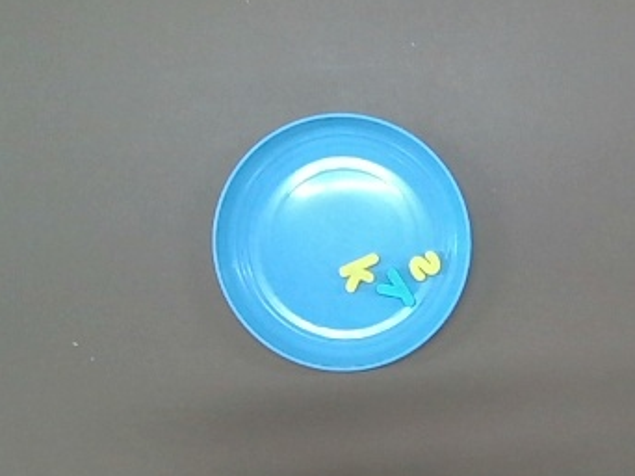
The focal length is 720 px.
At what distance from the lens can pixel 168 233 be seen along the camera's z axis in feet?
1.956

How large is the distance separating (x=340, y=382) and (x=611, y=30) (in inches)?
13.98

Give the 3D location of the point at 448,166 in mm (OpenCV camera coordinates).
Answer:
(105, -57, 572)

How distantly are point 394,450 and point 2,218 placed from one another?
36.4cm

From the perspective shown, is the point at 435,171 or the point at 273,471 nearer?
the point at 435,171

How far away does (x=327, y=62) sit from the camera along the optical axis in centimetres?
58.1

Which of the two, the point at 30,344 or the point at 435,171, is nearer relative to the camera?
the point at 435,171

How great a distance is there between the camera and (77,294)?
0.605 metres

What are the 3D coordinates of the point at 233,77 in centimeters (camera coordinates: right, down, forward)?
(-6.3, -12.4, 58.8)

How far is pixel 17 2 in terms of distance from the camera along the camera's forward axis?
1.983 ft

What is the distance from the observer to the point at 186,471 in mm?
599

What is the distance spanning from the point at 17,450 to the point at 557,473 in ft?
1.464

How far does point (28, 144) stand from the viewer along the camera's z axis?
1.988 ft

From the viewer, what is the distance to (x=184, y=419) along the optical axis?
0.598 meters

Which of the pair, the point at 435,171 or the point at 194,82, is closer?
the point at 435,171

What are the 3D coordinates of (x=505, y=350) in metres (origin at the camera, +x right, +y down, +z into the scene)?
(0.154, 0.092, 0.570)

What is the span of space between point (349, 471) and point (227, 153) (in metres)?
0.276

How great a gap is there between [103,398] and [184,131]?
0.741ft

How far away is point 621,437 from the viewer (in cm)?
56.2

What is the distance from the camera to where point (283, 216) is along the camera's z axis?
1.905 ft

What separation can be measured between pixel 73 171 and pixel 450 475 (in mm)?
389
